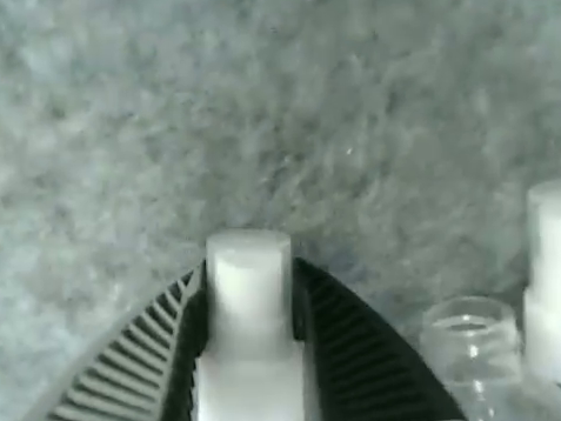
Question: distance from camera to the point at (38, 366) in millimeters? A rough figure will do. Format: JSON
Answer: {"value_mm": 134}

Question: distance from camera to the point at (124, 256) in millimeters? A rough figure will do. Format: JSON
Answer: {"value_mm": 129}

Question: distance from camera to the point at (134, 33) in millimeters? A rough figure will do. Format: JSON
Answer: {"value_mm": 121}

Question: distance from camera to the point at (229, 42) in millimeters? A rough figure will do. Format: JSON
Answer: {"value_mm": 122}

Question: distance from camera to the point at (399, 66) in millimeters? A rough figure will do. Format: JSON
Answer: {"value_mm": 123}

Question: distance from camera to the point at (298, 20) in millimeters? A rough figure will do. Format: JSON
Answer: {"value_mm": 121}

